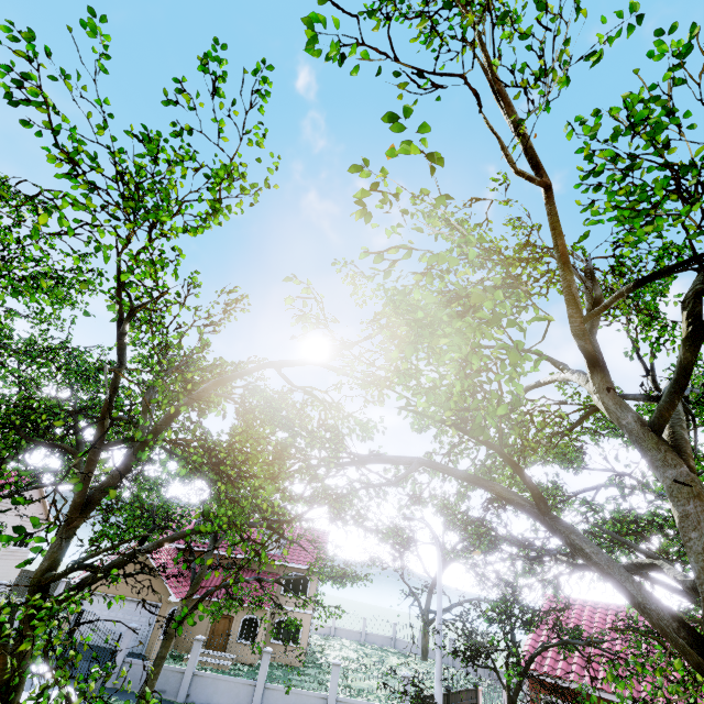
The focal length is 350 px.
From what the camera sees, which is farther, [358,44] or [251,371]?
[251,371]

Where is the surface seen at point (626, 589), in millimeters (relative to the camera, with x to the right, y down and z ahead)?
(3180, 2746, 4078)

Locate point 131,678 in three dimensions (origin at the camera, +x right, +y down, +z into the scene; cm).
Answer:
(-1112, 1645, 1775)

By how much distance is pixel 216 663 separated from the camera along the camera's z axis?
2278 cm

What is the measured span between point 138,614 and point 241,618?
275 inches

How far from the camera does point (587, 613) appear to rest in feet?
63.6

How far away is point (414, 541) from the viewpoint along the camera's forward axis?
1622 inches

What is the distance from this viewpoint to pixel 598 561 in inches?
174

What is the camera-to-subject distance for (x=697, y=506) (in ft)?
12.9

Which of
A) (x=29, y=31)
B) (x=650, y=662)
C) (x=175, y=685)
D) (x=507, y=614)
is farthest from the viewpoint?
(x=175, y=685)

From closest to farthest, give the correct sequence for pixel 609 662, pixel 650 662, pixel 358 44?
pixel 358 44
pixel 650 662
pixel 609 662

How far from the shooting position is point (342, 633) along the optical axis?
40.0m

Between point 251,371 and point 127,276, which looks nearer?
point 127,276

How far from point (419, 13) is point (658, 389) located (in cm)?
1228

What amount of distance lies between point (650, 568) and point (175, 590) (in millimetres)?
27264

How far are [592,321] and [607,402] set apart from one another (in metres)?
1.69

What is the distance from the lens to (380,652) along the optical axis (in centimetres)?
3512

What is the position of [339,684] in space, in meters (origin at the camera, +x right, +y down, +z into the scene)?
(-0.82, 21.64, 22.89)

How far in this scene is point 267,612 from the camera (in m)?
26.1

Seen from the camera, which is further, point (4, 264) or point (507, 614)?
point (4, 264)

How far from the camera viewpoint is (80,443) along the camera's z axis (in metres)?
10.1

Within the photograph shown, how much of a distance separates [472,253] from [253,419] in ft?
37.0

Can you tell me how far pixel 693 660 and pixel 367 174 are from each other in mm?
5646
